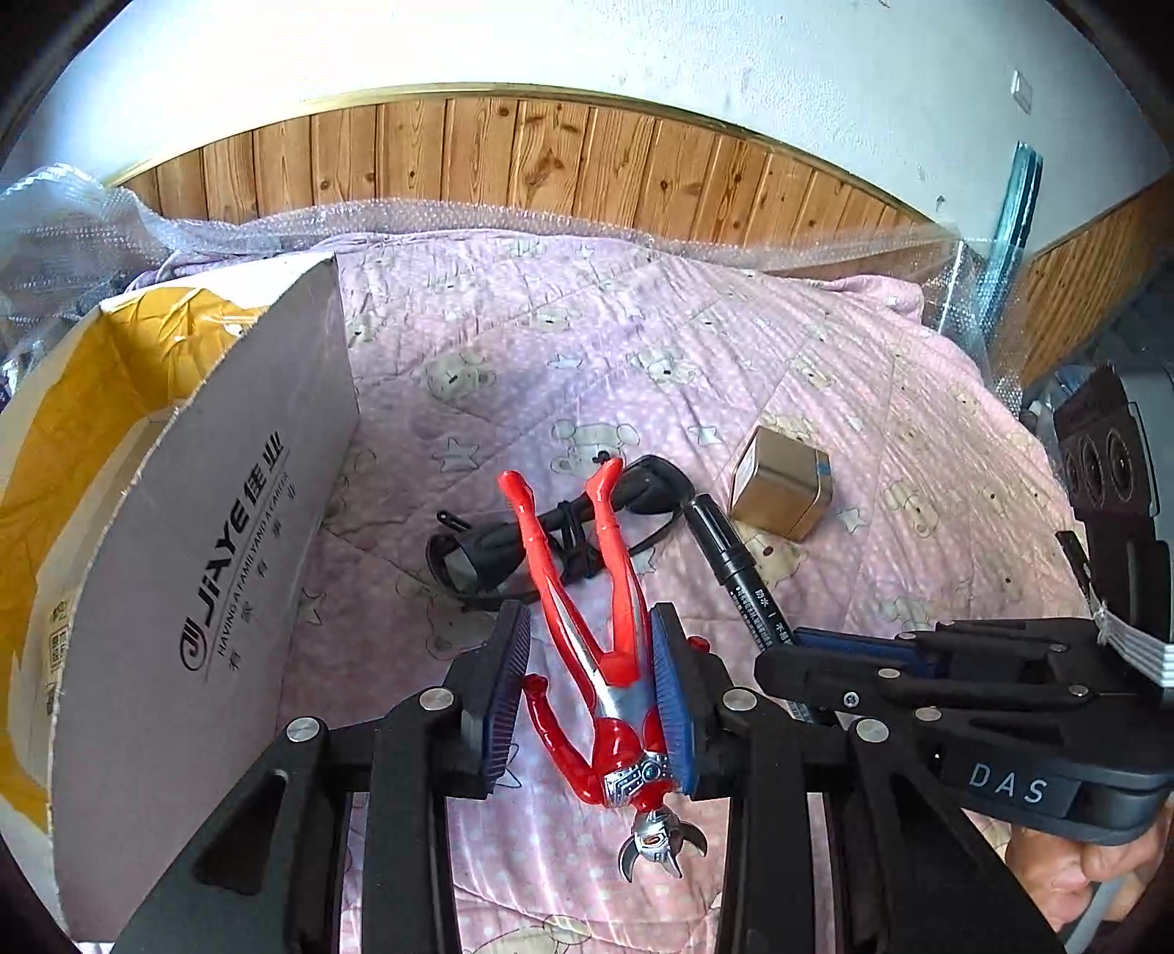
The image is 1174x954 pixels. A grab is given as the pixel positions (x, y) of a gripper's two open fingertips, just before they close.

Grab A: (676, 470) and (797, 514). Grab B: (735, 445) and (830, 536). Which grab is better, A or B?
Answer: B

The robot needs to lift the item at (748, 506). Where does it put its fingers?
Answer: [[710, 473], [831, 522]]

